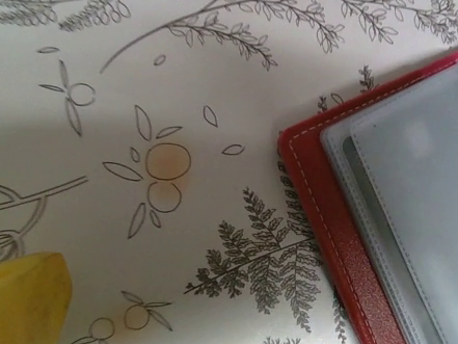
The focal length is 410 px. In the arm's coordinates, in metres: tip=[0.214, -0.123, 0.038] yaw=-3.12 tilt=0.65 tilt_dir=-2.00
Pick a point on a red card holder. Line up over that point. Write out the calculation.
Red card holder: pixel (378, 333)
Going straight down, the gripper lands at: (238, 247)
Offset right in the picture ≈ 0.042 m
Offset up in the picture ≈ -0.028 m
Picture right, in the arm's axes = (cos(yaw), sin(yaw)) = (cos(-3.12), sin(-3.12)) = (-1.000, -0.022)
Picture up, in the arm's axes = (-sin(yaw), cos(yaw)) = (0.022, -1.000)
Move = offset right × picture right + offset up × picture up = 0.042 × (-1.000, -0.022) + (-0.028) × (0.022, -1.000) = (-0.043, 0.027) m
Goal = tip + move = (0.214, -0.123) + (-0.043, 0.027) = (0.171, -0.096) m
Distance to move = √((-0.043)² + 0.027²) = 0.051 m
Already lined up (within 0.02 m)? 0.051 ≥ 0.02, so no
